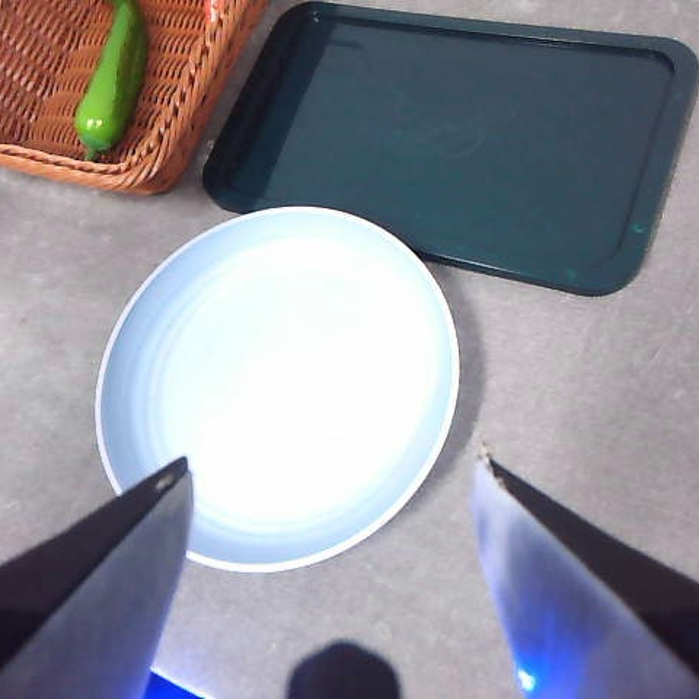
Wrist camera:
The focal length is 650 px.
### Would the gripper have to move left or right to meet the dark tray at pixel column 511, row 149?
right

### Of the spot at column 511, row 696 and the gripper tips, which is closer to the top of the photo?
the gripper tips

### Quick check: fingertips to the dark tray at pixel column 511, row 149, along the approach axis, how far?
28.1cm

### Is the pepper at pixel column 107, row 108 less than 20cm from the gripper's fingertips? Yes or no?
no

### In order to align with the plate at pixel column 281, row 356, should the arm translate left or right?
left

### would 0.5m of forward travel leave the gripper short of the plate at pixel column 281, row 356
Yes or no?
no

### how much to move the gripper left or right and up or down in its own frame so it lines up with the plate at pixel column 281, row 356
left by 2.9cm, down by 6.8cm

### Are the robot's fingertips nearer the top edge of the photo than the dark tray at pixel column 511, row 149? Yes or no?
no

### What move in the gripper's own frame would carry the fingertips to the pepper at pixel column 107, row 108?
left by 14.6cm, up by 6.2cm, forward by 33.9cm

